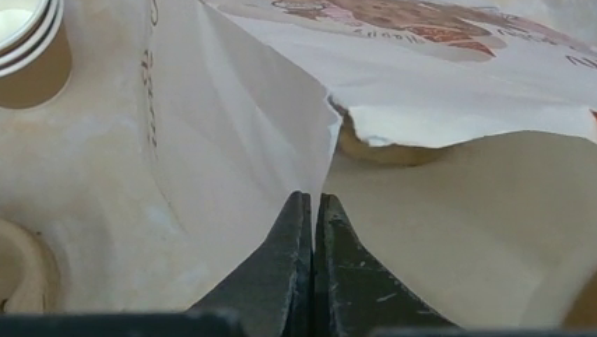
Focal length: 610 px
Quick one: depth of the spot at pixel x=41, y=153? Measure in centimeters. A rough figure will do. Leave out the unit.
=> 41
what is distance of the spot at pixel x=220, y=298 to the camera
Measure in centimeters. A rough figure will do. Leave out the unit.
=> 9
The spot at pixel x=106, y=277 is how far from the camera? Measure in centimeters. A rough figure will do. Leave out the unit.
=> 40
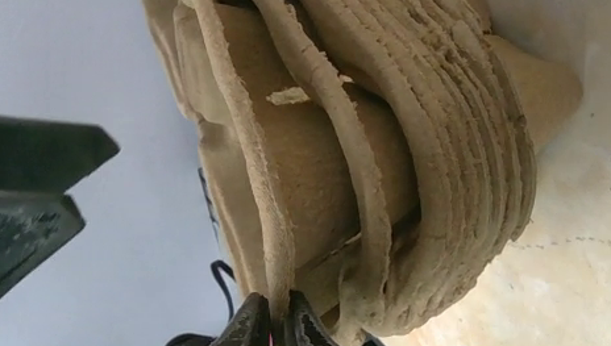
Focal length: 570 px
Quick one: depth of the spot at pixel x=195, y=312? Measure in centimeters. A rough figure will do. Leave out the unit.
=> 77
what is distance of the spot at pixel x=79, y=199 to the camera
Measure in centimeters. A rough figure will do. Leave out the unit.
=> 64
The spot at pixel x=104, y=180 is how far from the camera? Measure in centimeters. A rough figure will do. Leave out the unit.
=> 65
